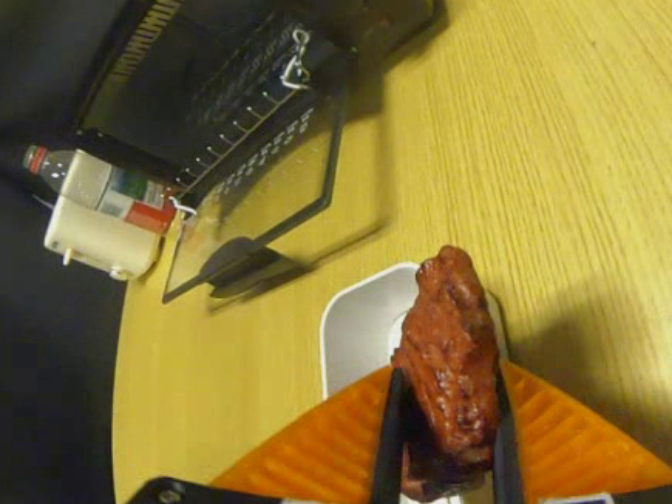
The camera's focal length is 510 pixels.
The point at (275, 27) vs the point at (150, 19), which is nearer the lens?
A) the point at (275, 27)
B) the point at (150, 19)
B
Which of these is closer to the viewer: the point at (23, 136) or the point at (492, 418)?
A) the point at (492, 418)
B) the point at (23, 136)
A
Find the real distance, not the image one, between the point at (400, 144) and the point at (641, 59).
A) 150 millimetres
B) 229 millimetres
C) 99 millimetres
A
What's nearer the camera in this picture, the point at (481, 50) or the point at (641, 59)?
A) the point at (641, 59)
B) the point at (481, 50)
A
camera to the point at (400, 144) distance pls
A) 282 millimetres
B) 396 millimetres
A
